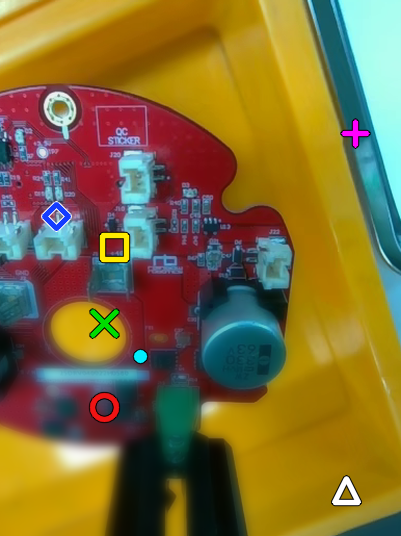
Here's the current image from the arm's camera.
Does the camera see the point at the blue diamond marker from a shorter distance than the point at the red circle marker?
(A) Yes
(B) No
(A)
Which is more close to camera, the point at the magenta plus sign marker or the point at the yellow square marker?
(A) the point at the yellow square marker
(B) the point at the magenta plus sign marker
(A)
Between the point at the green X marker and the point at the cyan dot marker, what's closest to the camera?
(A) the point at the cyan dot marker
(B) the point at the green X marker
(A)
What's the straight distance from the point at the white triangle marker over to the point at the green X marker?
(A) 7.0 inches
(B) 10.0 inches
(A)
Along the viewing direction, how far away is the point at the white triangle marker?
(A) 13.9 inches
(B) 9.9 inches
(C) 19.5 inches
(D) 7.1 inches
(B)
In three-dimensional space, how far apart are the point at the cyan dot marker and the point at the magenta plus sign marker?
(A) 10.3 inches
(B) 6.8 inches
(B)
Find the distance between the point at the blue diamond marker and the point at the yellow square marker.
0.6 inches
